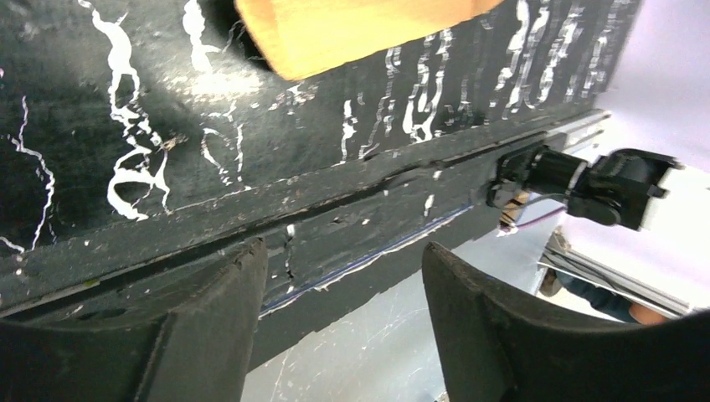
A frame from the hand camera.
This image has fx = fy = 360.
Input: Judging from the image, how far is pixel [136, 173] from pixel [516, 276]?
Options: 70.4 cm | 36.7 cm
Output: 70.4 cm
Input: Looking at this photo, what's the depth of pixel [244, 135]?
Options: 5.5 cm | 2.9 cm | 19.9 cm | 10.4 cm
Output: 19.9 cm
Input: Compare the depth of pixel [671, 174] and pixel [280, 340]. Which is farther?
Options: pixel [280, 340] | pixel [671, 174]
Output: pixel [671, 174]
Input: Would you say pixel [201, 314] sits under 4 cm away from the camera?
Options: Yes | No
Output: No
Input: At what distance from the camera does pixel [516, 276] appear?
Options: 9.1 cm | 35.6 cm | 70.6 cm | 18.0 cm
Output: 70.6 cm
Input: Looking at this photo, is pixel [136, 173] farther from the camera than pixel [85, 33]?
Options: No | Yes
Output: Yes
